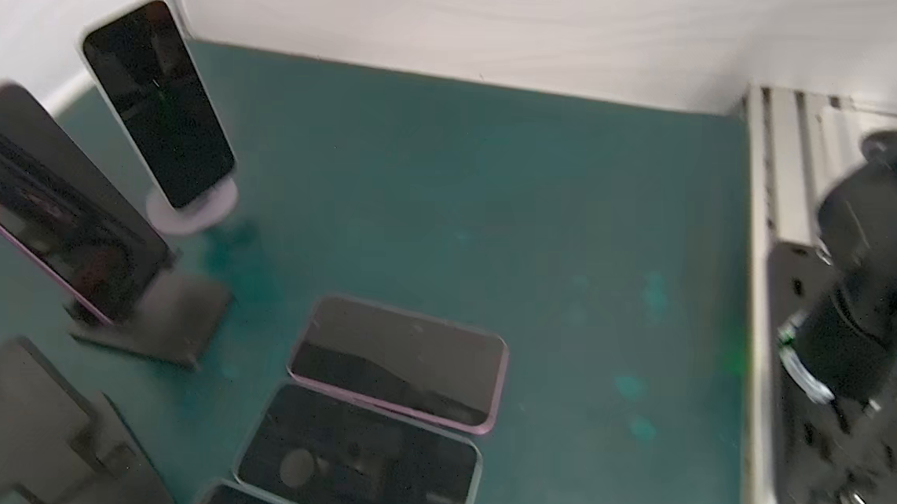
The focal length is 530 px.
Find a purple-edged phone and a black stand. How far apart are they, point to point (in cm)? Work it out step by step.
Purple-edged phone: at (9, 162), depth ~ 30.9 cm
Black stand: at (171, 323), depth ~ 41.0 cm
Difference across the image ~ 10.9 cm
Depth difference = 41.0 - 30.9 = 10.1 cm
Total distance = sqrt(difference across the image**2 + depth difference**2) = sqrt(10.9**2 + 10.1**2) = 14.9 cm
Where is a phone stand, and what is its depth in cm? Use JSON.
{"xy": [9, 437], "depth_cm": 27.6}
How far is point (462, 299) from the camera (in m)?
0.408
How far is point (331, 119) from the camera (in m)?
0.559
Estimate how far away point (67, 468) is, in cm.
30.0
